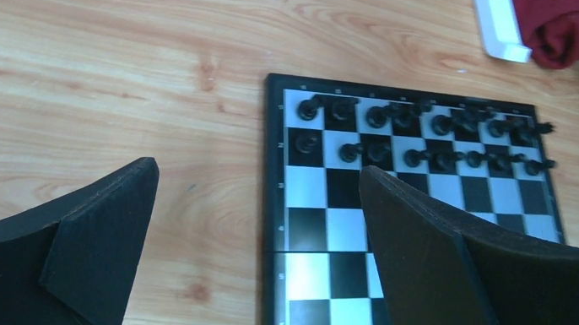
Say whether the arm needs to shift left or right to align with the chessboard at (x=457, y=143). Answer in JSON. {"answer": "right"}
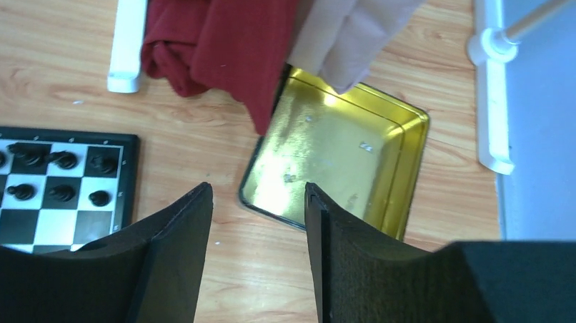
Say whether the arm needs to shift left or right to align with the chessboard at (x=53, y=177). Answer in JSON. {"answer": "left"}
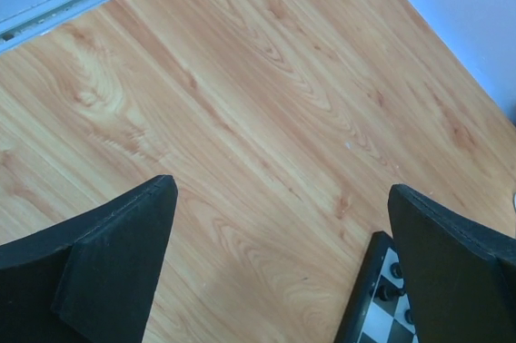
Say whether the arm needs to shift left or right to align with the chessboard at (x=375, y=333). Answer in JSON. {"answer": "right"}
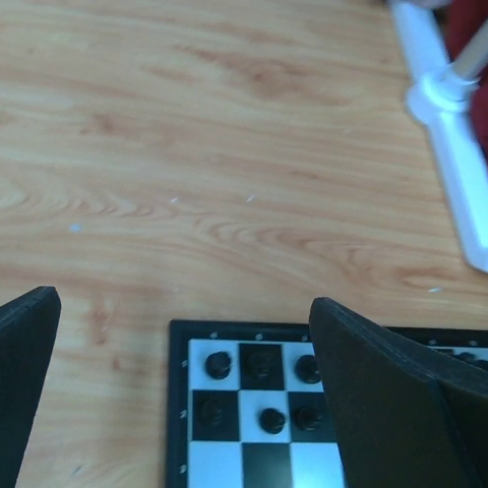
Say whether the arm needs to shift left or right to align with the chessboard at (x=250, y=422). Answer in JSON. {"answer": "right"}
